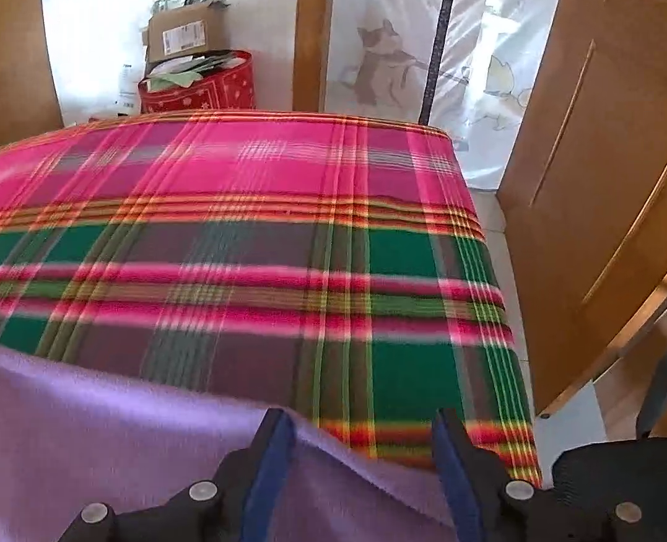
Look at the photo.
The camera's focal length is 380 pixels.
Measure the straight-line distance from the wooden door near column 645, row 130 to the red tin near column 199, row 85.
(A) 54.9 cm
(B) 102.6 cm
(B)
Measure the straight-line distance from the spot at pixel column 640, row 214 to the spot at pixel column 527, row 44.
(A) 207.8 cm
(B) 21.5 cm
(C) 97.5 cm
(D) 45.8 cm
(C)
Measure the straight-line distance from the spot at pixel column 171, row 139 to the spot at pixel column 373, row 83.
(A) 243.7 cm
(B) 63.4 cm
(C) 124.3 cm
(C)
Measure the straight-line distance from the spot at pixel column 179, row 347 to the spot at pixel column 200, row 346.
1.0 cm
Depth to the wooden door near column 645, row 130, please.
(A) 169.7 cm
(B) 96.2 cm
(C) 54.5 cm
(C)
